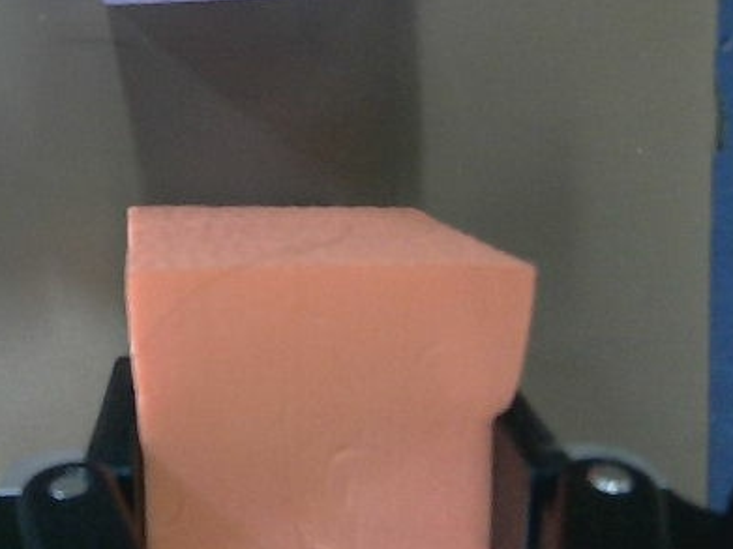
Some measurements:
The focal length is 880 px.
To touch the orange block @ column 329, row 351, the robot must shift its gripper 0 inches to the right, 1 inch up and 1 inch back.
